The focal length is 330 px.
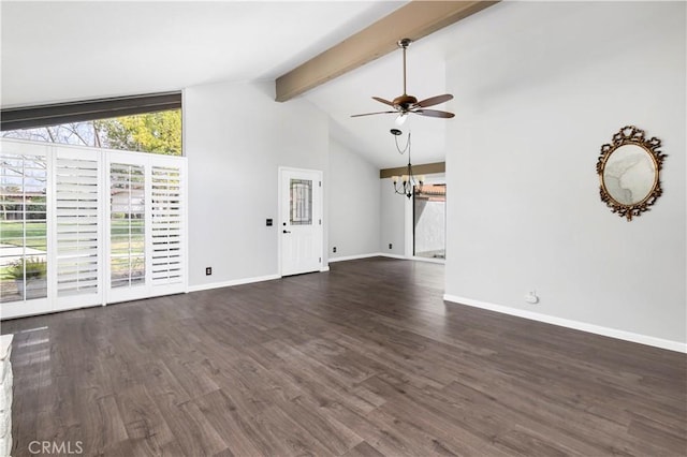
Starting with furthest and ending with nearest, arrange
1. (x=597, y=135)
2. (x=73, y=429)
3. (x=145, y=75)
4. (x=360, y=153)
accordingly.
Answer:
(x=360, y=153)
(x=145, y=75)
(x=597, y=135)
(x=73, y=429)

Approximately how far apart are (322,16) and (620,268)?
4.07 metres

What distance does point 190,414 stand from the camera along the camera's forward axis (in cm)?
205

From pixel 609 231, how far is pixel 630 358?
4.03 ft

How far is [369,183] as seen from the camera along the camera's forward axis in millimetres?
9320

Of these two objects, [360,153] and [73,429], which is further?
[360,153]

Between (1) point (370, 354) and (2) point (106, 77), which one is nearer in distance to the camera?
(1) point (370, 354)

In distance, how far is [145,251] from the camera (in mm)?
4680

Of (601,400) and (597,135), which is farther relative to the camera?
(597,135)

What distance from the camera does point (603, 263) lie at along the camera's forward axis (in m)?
3.43

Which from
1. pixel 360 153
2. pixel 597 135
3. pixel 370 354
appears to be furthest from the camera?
pixel 360 153

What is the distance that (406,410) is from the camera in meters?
2.10

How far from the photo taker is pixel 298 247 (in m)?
6.64

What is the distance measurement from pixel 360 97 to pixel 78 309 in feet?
17.8

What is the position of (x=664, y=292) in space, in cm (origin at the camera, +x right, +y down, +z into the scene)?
(297, 59, 309)

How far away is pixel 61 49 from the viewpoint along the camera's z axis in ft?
9.14

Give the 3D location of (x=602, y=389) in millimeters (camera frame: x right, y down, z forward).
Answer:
(1827, 1139, 2357)

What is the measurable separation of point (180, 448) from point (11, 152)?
398 centimetres

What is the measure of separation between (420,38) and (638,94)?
2.19 meters

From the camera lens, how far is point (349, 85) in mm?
5840

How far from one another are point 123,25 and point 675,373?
5187mm

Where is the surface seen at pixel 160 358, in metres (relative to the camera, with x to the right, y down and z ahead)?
(-1.55, 1.10, 2.83)

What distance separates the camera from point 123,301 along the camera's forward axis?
4.54 metres
